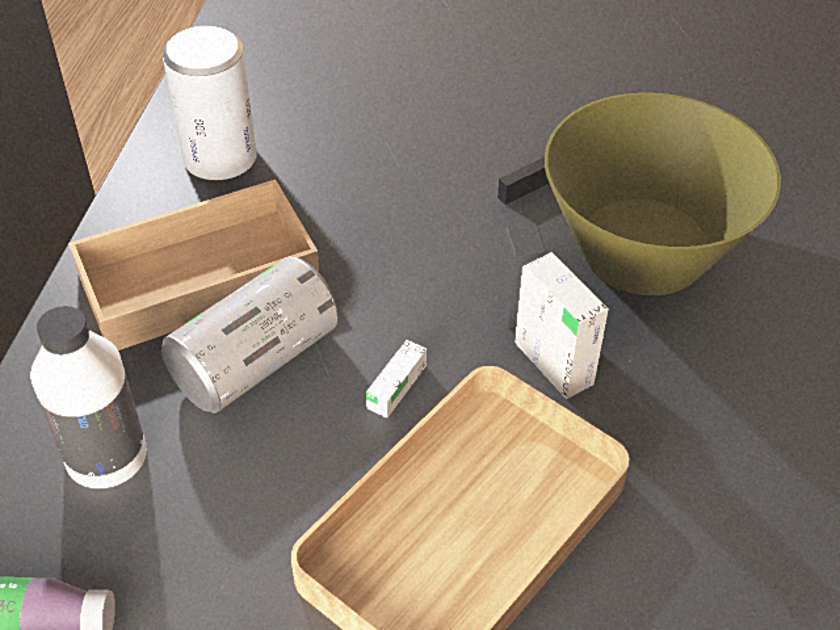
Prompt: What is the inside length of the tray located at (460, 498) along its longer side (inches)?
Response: 8.3

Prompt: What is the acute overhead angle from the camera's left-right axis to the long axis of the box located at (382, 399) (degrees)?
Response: 60

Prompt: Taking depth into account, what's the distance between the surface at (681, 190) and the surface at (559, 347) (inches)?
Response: 9.0

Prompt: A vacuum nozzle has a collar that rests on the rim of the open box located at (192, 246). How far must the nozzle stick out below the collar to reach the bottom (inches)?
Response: 1.3

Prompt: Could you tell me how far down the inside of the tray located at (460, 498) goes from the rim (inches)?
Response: 1.0

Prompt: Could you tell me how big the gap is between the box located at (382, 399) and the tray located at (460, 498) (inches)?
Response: 1.3

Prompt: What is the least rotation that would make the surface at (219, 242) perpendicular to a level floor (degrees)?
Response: 90

